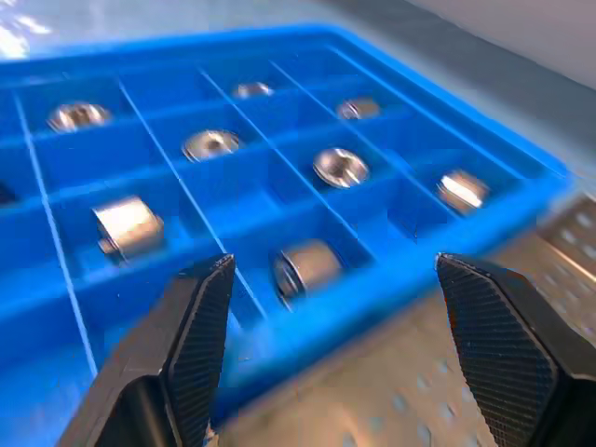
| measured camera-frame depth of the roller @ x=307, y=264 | 17 centimeters |
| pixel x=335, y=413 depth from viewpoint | 15 centimeters |
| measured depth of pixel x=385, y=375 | 17 centimeters |
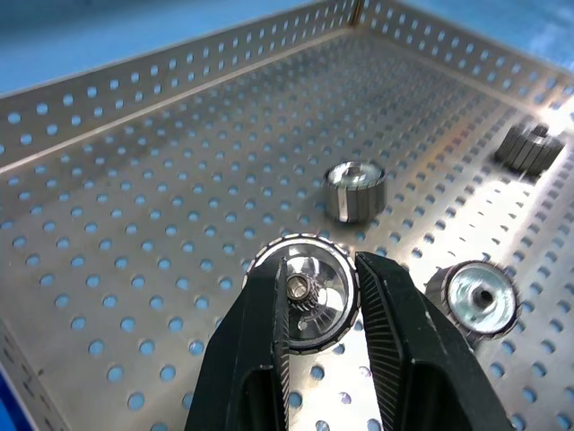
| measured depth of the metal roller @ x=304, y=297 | 10 centimeters |
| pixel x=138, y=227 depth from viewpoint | 20 centimeters |
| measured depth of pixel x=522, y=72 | 34 centimeters |
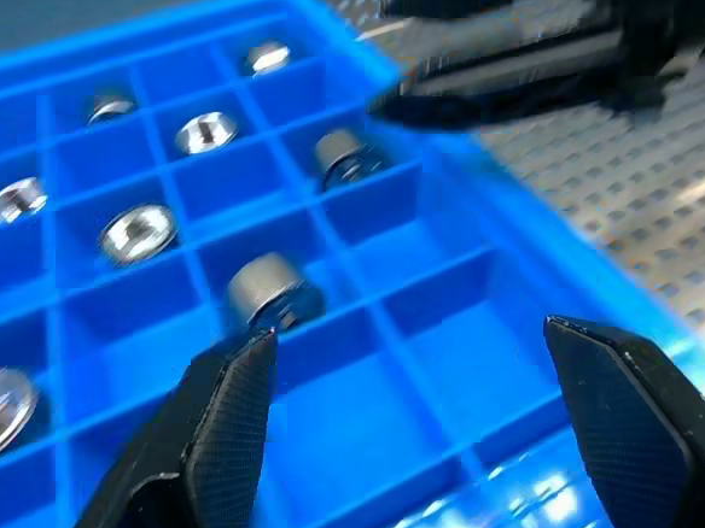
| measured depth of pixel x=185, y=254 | 18 centimeters |
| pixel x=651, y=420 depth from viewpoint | 7 centimeters |
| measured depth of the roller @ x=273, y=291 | 17 centimeters |
